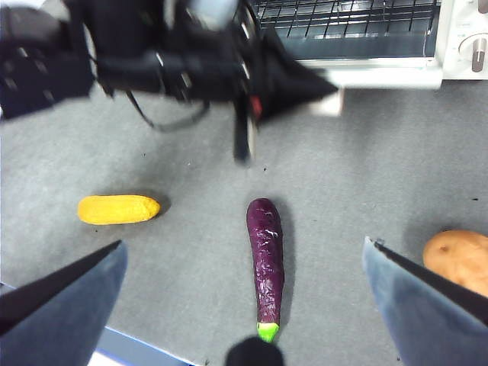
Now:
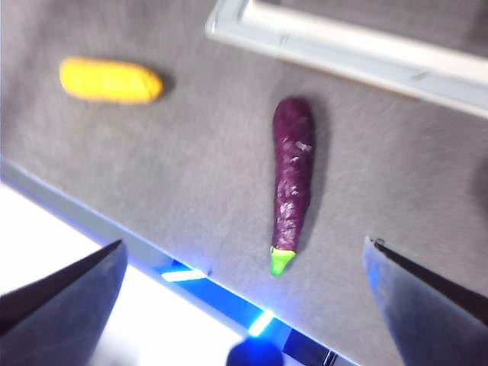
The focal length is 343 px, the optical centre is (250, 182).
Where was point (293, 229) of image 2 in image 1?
[273, 302]
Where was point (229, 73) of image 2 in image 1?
[211, 191]
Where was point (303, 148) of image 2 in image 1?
[272, 233]
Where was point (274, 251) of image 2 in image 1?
[260, 325]
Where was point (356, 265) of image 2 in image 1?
[332, 330]
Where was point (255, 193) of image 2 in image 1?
[240, 281]
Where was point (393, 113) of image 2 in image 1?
[335, 202]
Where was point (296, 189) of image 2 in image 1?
[270, 267]
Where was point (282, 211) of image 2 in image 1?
[262, 288]
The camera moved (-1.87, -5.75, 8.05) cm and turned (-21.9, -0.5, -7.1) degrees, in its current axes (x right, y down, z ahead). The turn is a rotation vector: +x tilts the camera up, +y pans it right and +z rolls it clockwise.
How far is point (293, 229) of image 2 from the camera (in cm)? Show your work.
Same point in image 1: (273, 302)
Lens distortion: small
Corrected for the turn = (273, 302) rotated by (21.9, 0.5, 7.1) degrees = (268, 169)
Parallax in y = 169 − 229 = -60 px
Pixels from centre = 169 − 182 = -13 px
Depth = (focal length × move down − pixels from centre × move ahead) / parallax = (343 × (-5.75) − (-13) × 8.05) / (-60) = (-1972.25 − (-104.65)) / (-60) = -1867.6 / (-60) = 31.1 cm
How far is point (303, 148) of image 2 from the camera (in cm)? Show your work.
Same point in image 1: (272, 233)
Lens distortion: small
Corrected for the turn = (272, 233) rotated by (21.9, 0.5, 7.1) degrees = (277, 103)
Parallax in y = 103 − 148 = -45 px
Pixels from centre = 103 − 182 = -79 px
Depth = (focal length × move down − pixels from centre × move ahead) / parallax = (343 × (-5.75) − (-79) × 8.05) / (-45) = (-1972.25 − (-635.95)) / (-45) = -1336.3 / (-45) = 29.7 cm
